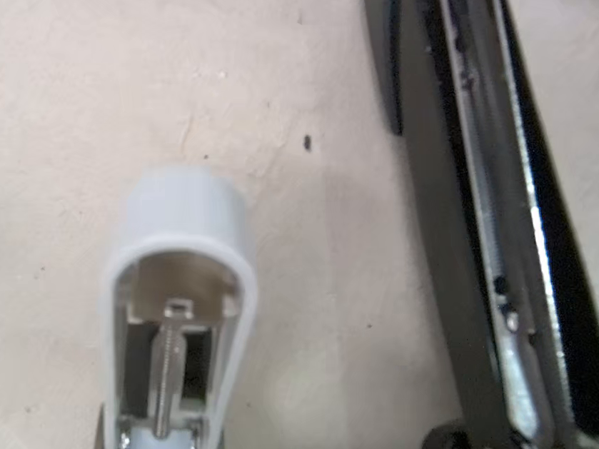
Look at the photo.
What's the z-distance of point (x=295, y=305) from the camera? I need it in inches. Roughly is fine. Just the number.
=> 5
What's the z-distance of point (x=306, y=371) from the camera? I need it in inches. Roughly is fine. Just the number.
=> 5
What's the z-distance of point (x=537, y=165) from the camera? I need it in inches. Roughly is fine. Just the number.
=> 5
What's the z-distance of point (x=385, y=67) from the camera? I need it in inches. Roughly is fine. Just the number.
=> 6
What's the z-distance of point (x=18, y=298) from the camera? I need it in inches. Roughly is fine. Just the number.
=> 5
